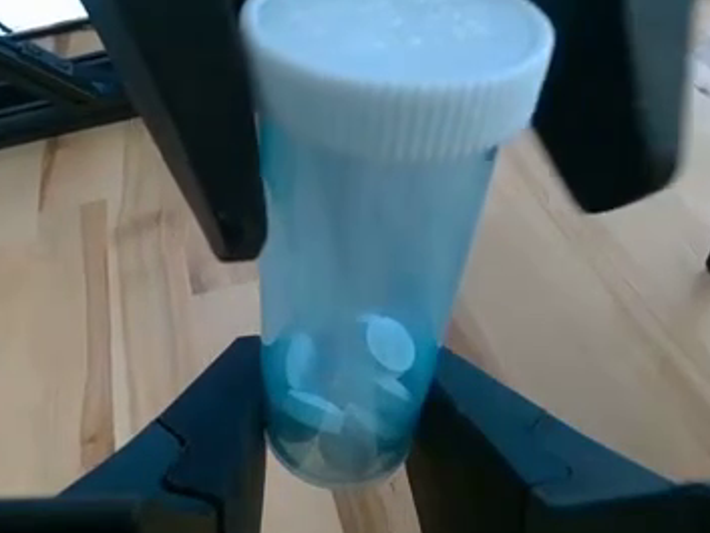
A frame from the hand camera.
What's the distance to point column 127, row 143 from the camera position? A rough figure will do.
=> 43 centimeters
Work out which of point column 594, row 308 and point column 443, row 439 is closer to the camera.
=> point column 443, row 439
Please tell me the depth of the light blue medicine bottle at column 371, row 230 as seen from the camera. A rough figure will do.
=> 6 centimeters
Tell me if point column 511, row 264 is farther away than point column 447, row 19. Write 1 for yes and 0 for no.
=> 1
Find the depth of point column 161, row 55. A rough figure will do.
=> 6 centimeters
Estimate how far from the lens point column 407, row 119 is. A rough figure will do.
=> 6 centimeters
